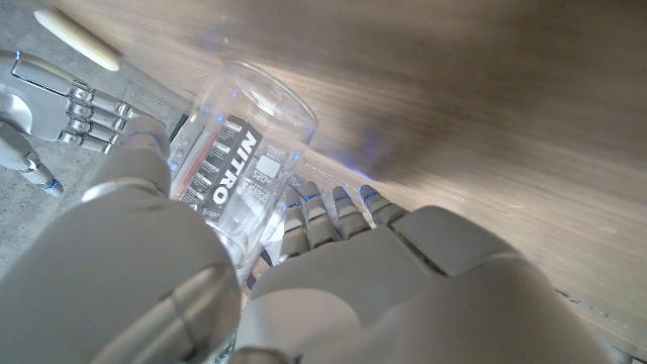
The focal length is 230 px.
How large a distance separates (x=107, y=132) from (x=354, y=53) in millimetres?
438

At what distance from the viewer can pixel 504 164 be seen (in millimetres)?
82

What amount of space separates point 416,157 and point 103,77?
2.996 feet

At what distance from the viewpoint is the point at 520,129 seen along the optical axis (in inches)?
2.53

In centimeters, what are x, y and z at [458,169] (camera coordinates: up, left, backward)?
(0.8, -6.4, -10.4)

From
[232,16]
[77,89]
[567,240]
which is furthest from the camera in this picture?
[77,89]

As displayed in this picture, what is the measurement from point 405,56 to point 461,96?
19 millimetres

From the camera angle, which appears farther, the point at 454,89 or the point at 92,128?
the point at 92,128

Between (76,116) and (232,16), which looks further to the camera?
(76,116)

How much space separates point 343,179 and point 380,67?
227 mm

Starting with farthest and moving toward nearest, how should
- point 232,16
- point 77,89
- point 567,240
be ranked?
point 77,89, point 567,240, point 232,16

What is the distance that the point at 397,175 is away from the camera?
158 millimetres

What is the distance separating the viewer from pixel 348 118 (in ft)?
0.387

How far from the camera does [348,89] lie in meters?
0.093

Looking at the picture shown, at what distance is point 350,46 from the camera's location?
70mm

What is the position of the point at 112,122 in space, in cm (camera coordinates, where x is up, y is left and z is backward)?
(9.1, 31.6, -34.7)

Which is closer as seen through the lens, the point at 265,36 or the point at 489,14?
the point at 489,14

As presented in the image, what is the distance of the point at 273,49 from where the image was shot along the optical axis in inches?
3.76

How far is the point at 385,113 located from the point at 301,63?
1.56 inches

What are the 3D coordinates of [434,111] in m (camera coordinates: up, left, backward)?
(0.023, -0.039, -0.076)

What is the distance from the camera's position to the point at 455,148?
0.089 meters

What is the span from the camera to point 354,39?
6.7 centimetres

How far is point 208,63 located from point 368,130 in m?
0.120
